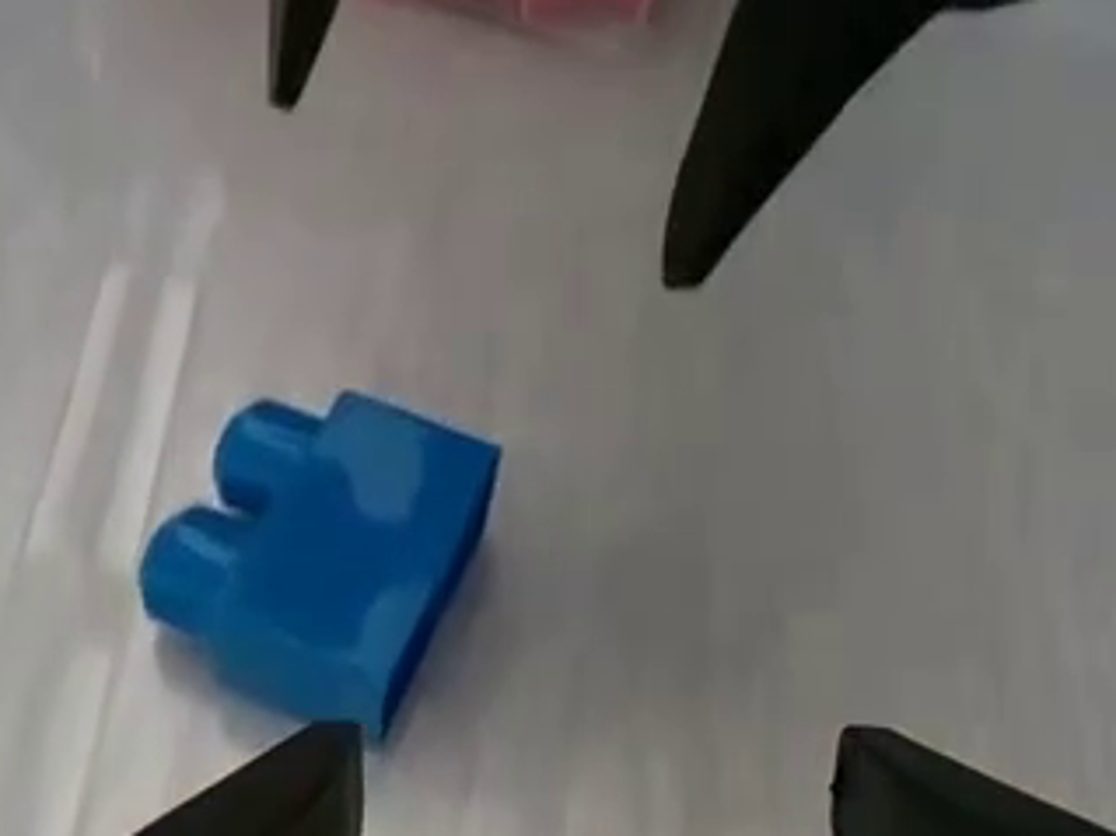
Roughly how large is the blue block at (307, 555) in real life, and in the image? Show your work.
Physical size: about 6.6 cm
Opposite edges: (243, 690), (381, 402)
Size in the image = sqrt((381 - 243)^2 + (690 - 402)^2) = 319 px
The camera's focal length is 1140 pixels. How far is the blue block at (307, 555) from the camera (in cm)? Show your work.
Distance from the camera = focal length * physical size / size in the image = 1140 * 6.6 / 319 = 23.6 cm
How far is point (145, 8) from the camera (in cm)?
35.5
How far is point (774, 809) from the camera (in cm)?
24.1
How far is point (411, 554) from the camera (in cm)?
22.4
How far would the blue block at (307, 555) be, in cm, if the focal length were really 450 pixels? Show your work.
Distance from the camera = focal length * physical size / size in the image = 450 * 6.6 / 319 = 9.3 cm
